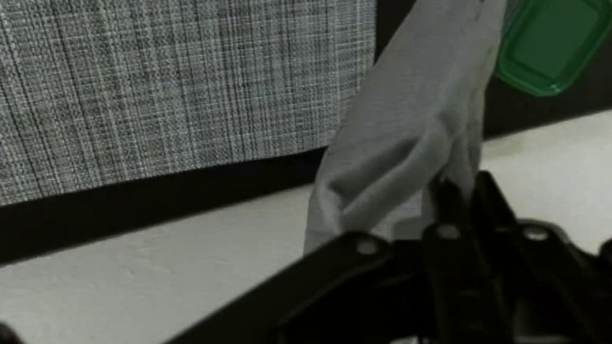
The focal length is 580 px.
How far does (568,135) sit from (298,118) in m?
0.25

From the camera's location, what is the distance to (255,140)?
0.41m

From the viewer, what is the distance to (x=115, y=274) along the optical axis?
0.40m

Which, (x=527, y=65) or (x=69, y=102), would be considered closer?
(x=69, y=102)

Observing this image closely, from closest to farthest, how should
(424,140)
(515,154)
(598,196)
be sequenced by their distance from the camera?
(424,140) → (598,196) → (515,154)

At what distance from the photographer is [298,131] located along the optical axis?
1.347 feet

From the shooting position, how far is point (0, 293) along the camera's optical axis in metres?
0.39

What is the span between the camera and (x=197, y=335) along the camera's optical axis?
0.315 feet

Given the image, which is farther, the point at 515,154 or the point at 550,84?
the point at 515,154

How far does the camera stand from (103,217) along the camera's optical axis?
1.333ft

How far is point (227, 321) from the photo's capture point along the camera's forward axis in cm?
9.9

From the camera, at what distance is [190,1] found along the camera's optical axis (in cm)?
33.9

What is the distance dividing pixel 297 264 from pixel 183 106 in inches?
10.91

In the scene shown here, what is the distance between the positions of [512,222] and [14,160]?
31.9cm

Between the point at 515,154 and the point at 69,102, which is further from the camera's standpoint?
the point at 515,154

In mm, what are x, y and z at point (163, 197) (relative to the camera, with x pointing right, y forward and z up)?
(-98, 413, -17)

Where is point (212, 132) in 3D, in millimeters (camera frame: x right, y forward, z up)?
(-62, 392, 26)

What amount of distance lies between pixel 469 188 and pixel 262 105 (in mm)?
255

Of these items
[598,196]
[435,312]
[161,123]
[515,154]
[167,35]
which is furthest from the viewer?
[515,154]

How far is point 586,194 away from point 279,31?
0.27m

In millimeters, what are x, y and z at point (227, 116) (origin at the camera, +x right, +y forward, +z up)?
(-51, 388, 37)

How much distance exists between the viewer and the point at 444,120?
147 mm

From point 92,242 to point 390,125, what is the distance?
31.4 centimetres
